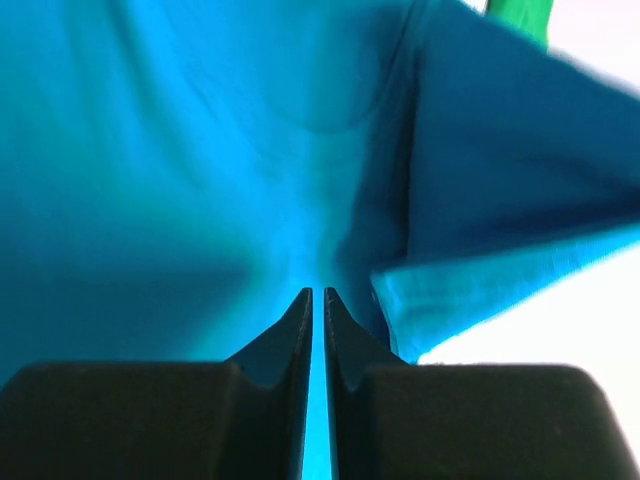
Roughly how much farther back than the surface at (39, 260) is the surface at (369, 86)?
10.9 cm behind.
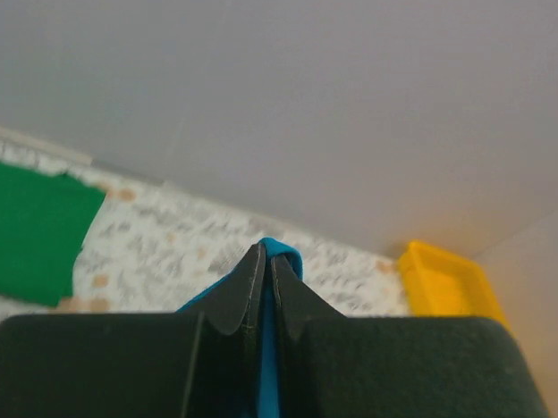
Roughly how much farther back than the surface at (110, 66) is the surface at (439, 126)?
11.7 cm behind.
